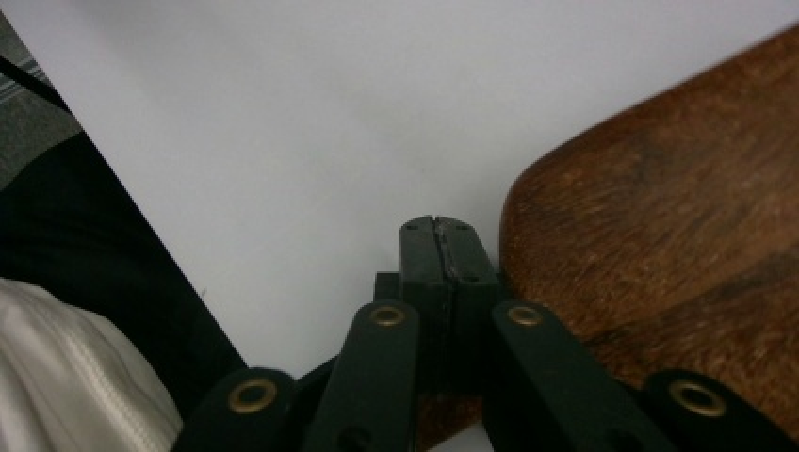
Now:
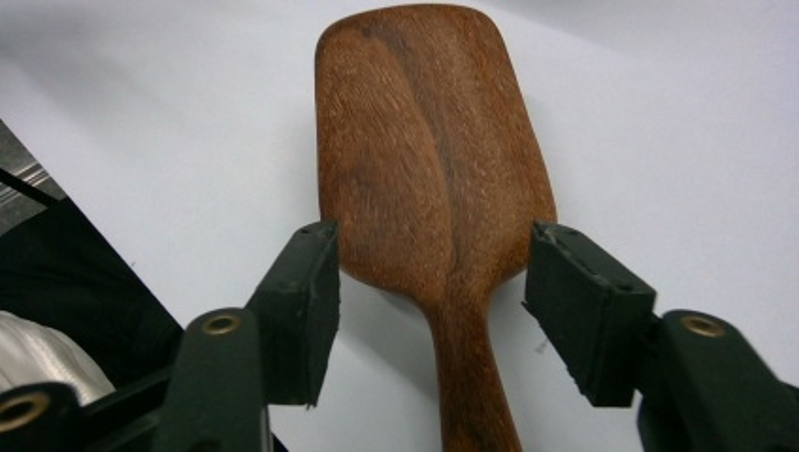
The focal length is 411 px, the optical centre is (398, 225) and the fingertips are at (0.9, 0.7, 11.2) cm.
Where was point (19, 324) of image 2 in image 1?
[58, 317]
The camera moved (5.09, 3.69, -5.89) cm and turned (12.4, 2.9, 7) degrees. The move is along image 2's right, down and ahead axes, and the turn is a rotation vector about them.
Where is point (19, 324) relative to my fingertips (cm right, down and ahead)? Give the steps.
Match in image 1: (58, 317)
Lens distortion: small
Corrected for the turn = (58, 317) rotated by (-12.4, -2.9, -7) degrees = (9, 474)
Shift in y = 474 − 324 = 150 px
Pixels from centre = 474 − 225 = 249 px
Depth = (focal length × move down − pixels from centre × move ahead) / shift = (411 × 3.69 − 249 × (-5.89)) / 150 = (1516.59 − (-1466.61)) / 150 = 2983.2 / 150 = 19.9 cm
Right of the camera ≈ -18.5 cm
Down from the camera ≈ 4.9 cm
From the fingertips = (right, down, depth) − fingertips = (-18.5, 4.9, 19.9) − (0.9, 0.7, 11.2) = (-19.4, 4.2, 8.7) cm
Between the fingers? no
